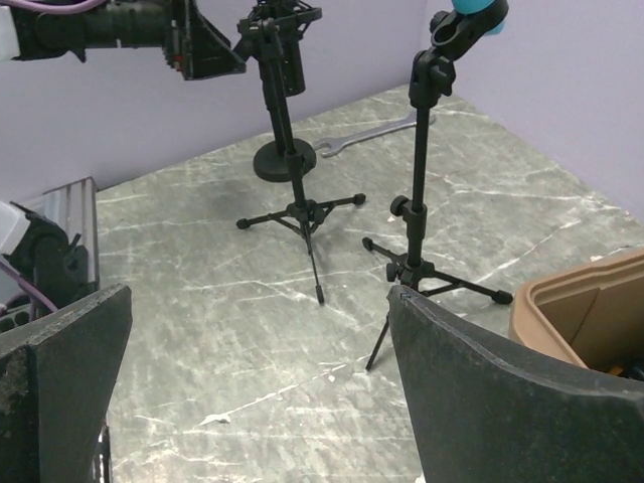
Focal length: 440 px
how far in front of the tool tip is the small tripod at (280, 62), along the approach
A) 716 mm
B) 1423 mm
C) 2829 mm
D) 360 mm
D
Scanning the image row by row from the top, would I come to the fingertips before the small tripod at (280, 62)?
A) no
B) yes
A
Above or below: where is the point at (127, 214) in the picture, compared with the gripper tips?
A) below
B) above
B
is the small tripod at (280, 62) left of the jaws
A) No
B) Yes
A
